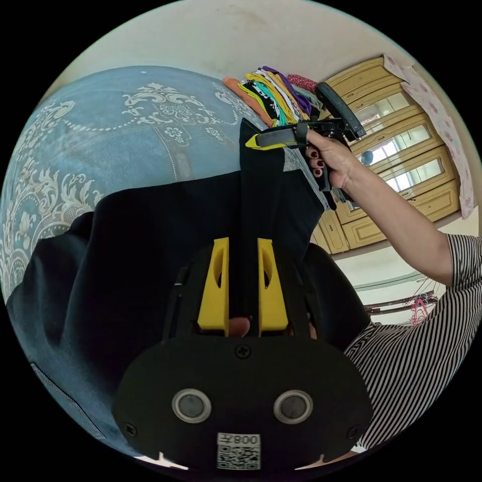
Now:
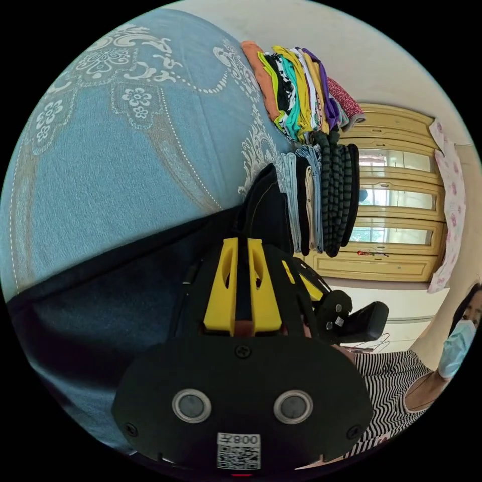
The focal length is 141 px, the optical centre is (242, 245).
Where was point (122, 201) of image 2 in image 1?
[230, 167]
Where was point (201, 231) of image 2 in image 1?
[263, 180]
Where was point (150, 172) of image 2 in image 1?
[235, 159]
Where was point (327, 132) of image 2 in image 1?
[308, 119]
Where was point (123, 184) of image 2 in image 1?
[228, 162]
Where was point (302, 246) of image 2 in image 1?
[328, 204]
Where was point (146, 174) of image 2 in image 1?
[234, 160]
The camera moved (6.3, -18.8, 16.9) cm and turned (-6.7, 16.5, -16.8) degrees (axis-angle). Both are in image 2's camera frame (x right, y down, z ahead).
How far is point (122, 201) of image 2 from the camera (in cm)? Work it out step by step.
In image 1: (230, 167)
Lens distortion: too large to triangulate
Estimated depth ≈ 10.0 cm
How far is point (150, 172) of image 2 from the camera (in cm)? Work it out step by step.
In image 1: (235, 159)
Lens distortion: too large to triangulate
Estimated depth ≈ 12.0 cm
